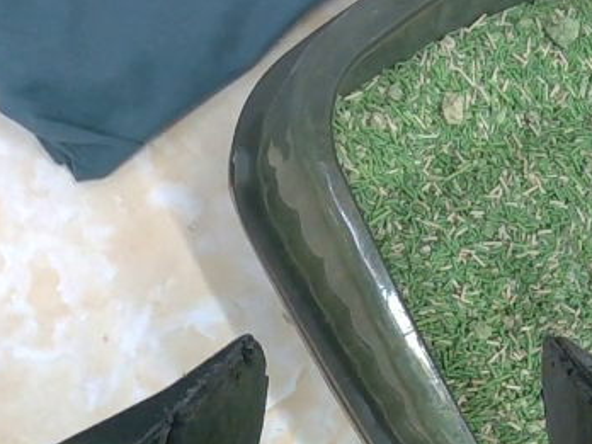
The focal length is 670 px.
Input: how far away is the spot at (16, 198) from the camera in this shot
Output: Approx. 32.8cm
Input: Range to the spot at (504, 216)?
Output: Approx. 28.8cm
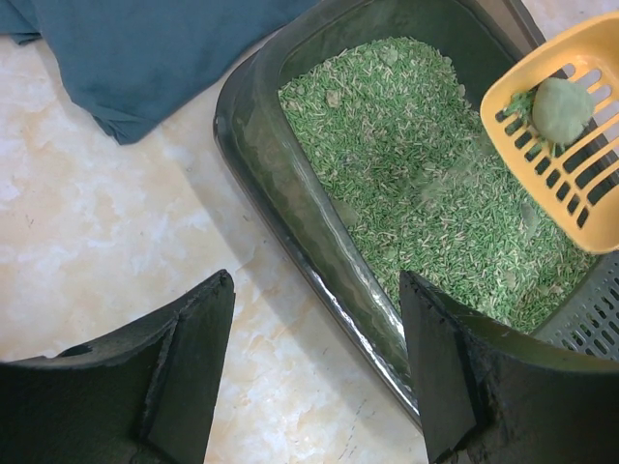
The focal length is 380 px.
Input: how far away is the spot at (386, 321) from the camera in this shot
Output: Approx. 22.7cm
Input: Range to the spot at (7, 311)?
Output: Approx. 26.6cm
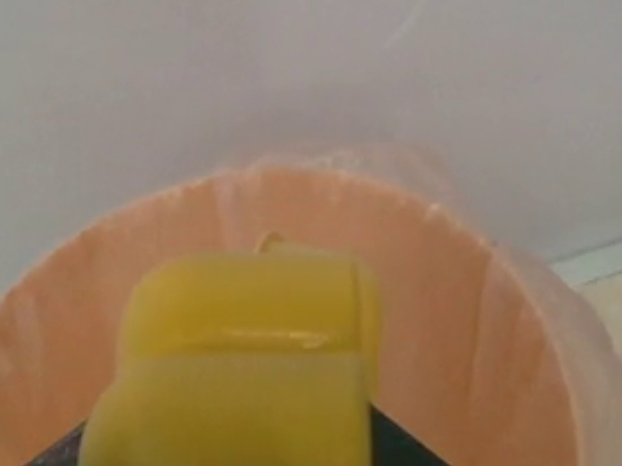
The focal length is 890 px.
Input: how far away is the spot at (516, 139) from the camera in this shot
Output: Approx. 49.5cm
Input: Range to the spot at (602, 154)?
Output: Approx. 51.9cm
